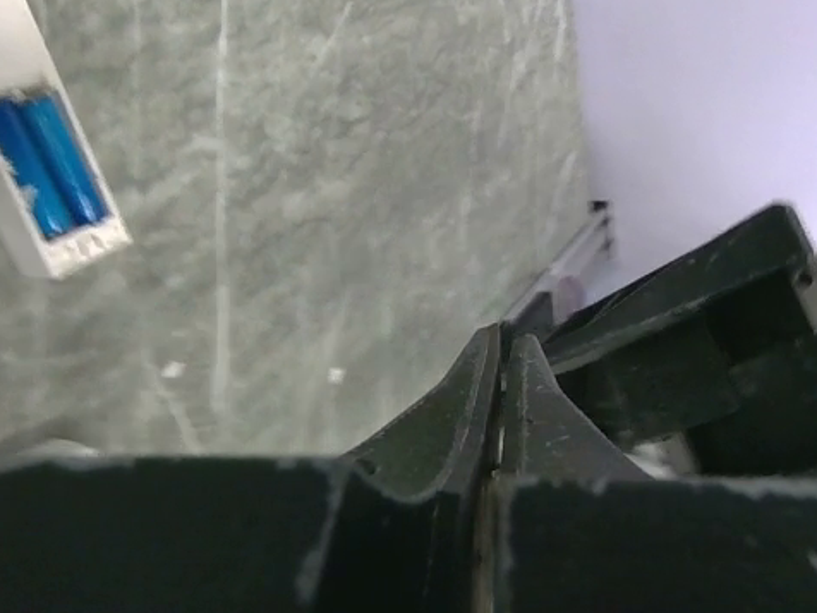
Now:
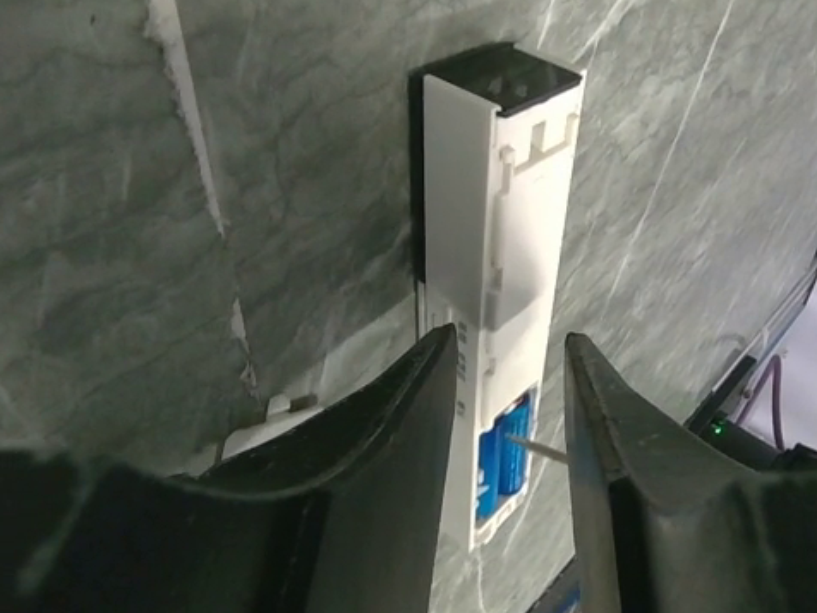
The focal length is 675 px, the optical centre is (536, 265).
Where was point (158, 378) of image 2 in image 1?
out of view
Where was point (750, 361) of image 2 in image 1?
[544, 294]
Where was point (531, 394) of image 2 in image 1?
[50, 95]
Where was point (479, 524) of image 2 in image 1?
[48, 239]
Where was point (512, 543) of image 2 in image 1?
[225, 398]
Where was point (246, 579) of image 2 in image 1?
on the gripper
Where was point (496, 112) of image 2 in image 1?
out of view
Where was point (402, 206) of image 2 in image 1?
out of view
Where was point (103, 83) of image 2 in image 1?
out of view
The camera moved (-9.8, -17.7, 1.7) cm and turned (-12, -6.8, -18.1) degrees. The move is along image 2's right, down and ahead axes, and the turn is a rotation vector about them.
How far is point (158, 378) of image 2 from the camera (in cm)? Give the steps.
Match in image 1: out of view, so can't triangulate
Depth by eye: about 11.4 cm
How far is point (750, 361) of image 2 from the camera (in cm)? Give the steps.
Match in image 1: (544, 294)
Lens distortion: small
With the camera's turn undone = (544, 294) rotated by (12, 6.8, 18.1) degrees = (637, 167)
Parallax in y = 167 - 361 = -194 px
Pixels from centre = 167 - 265 = -98 px
Depth = (focal length * move down - pixels from centre * move ahead) / parallax = (675 * (-17.7) - (-98) * 1.7) / (-194) = (-11947.5 - (-166.6)) / (-194) = -11780.9 / (-194) = 60.7 cm
